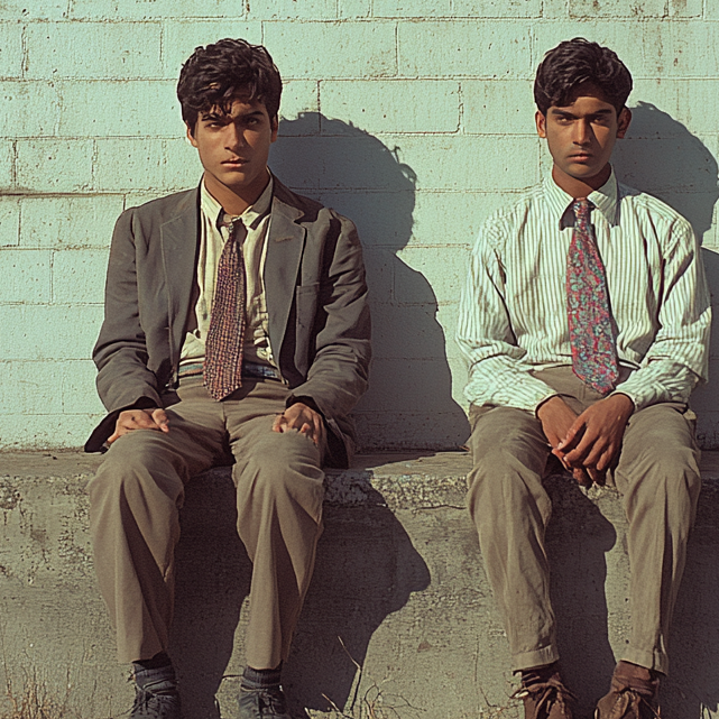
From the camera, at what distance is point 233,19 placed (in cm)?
398

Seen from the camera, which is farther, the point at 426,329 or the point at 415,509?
the point at 426,329

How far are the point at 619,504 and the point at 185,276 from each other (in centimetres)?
148

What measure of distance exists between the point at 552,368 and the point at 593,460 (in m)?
0.42

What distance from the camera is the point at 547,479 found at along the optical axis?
329cm

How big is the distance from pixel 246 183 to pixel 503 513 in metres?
1.35

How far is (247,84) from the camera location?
11.7ft

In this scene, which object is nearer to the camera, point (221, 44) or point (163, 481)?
point (163, 481)

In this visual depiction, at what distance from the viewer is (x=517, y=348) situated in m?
3.54

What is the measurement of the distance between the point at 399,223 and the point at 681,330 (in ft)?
3.58

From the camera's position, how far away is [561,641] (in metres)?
3.27

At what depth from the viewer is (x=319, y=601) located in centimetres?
332

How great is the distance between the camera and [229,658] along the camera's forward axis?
3323 millimetres

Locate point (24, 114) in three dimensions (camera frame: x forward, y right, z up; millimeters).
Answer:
(4026, -1194, 872)

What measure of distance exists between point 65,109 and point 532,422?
2.02m

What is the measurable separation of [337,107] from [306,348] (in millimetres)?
987

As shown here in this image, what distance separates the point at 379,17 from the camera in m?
3.95

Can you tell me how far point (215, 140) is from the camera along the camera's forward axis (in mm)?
3562

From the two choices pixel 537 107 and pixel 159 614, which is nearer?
pixel 159 614

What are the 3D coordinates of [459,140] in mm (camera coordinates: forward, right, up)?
(3968, 355, 779)

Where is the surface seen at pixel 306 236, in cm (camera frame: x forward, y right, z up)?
(356, -17, 39)
